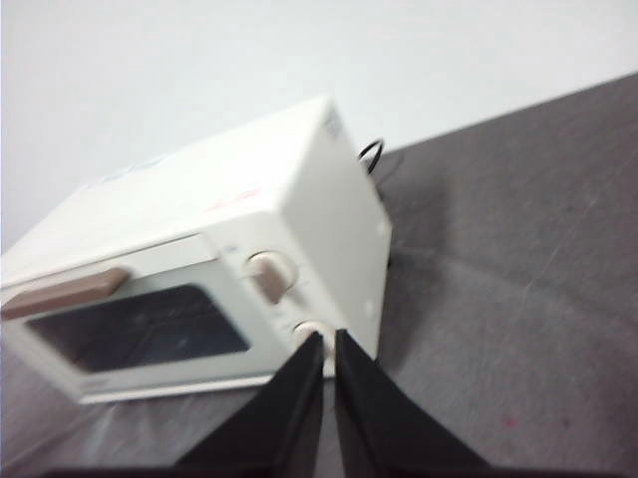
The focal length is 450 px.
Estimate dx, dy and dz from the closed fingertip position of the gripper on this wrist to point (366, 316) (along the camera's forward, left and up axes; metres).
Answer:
(0.261, -0.033, -0.038)

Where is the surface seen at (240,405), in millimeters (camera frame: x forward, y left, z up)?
(442, 85, -165)

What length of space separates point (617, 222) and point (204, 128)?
2.125ft

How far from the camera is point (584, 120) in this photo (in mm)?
599

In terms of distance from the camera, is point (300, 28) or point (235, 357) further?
point (300, 28)

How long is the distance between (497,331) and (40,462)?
20.10 inches

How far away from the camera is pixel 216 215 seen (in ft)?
1.026

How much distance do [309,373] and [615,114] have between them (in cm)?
64.3

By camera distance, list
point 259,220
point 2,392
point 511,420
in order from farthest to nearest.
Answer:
1. point 2,392
2. point 511,420
3. point 259,220

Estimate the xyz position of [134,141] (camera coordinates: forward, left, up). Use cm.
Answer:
(84.3, 36.0, 17.9)

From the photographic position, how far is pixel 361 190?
1.478 ft

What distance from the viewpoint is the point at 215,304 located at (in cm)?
36.5

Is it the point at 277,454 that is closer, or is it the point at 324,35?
the point at 277,454

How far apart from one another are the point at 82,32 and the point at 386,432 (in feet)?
2.791

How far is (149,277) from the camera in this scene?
35.7 centimetres

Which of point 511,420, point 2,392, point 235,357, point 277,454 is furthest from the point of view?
point 2,392

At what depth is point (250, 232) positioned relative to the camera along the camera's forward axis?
30.6 cm

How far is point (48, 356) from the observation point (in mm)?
477

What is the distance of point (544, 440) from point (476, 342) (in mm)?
99

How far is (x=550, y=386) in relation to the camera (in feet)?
1.093

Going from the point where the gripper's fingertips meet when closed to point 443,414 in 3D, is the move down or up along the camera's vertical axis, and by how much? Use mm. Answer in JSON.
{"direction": "down", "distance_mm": 108}

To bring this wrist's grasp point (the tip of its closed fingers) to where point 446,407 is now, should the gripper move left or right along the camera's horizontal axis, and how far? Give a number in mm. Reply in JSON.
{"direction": "right", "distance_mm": 92}

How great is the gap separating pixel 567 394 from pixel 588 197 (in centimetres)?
24.2

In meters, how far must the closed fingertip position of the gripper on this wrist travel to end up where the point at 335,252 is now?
0.234

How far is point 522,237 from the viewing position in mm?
471

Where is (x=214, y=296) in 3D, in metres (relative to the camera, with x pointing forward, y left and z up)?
(0.358, 0.089, -0.047)

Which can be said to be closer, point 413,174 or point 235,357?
point 235,357
